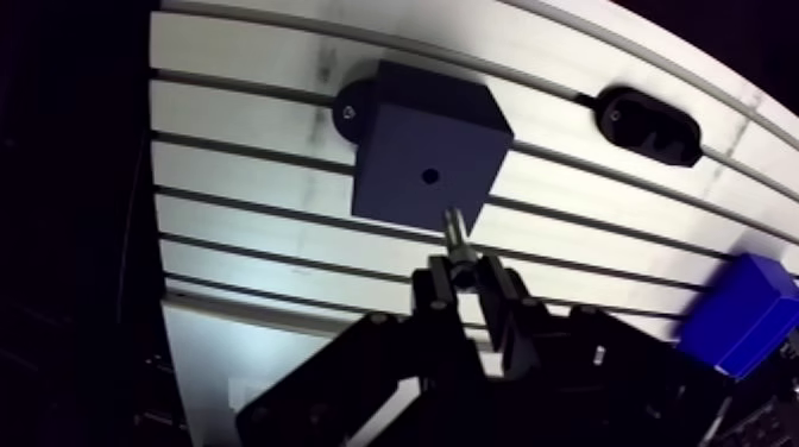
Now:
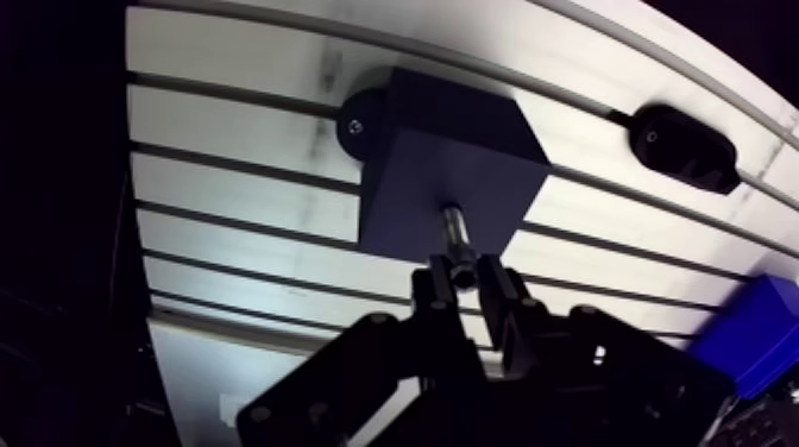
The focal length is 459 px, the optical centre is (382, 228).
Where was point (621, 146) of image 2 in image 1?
[588, 126]
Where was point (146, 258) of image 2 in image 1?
[163, 241]
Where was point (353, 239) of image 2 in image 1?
[349, 216]
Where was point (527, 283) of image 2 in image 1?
[512, 259]
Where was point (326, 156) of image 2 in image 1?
[324, 140]
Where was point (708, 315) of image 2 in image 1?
[692, 294]
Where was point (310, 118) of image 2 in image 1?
[310, 106]
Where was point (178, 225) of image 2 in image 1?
[193, 208]
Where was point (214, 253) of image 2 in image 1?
[225, 234]
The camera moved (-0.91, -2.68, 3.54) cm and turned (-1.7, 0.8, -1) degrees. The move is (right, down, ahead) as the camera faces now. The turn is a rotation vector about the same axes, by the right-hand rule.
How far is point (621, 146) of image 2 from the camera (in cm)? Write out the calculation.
Same point in image 1: (588, 126)
Lens distortion: too large to triangulate
Estimated depth ≈ 26.9 cm
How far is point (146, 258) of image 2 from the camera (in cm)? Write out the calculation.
Same point in image 1: (163, 241)
Lens distortion: too large to triangulate
Estimated depth ≈ 33.4 cm
